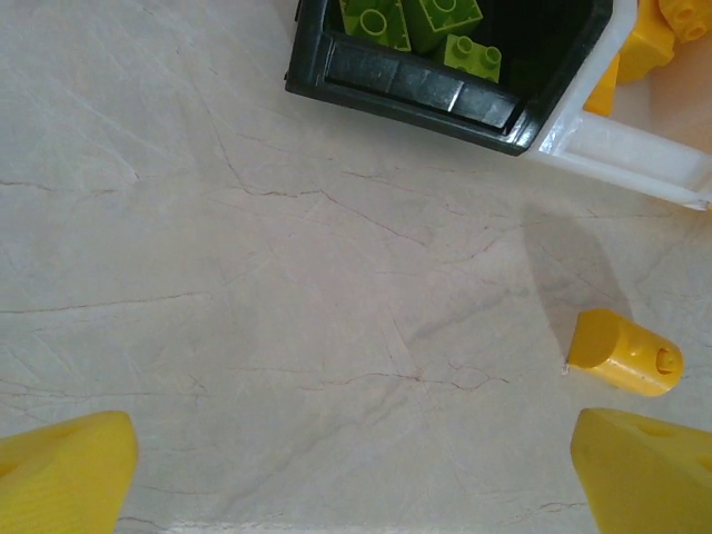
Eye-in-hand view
[request] From this photo, how wide is the yellow lego (centimeters)?
[reply] 3.3cm
[request] What depth would a depth sensor at the camera report for the black bin (centimeters)?
[reply] 19.5cm
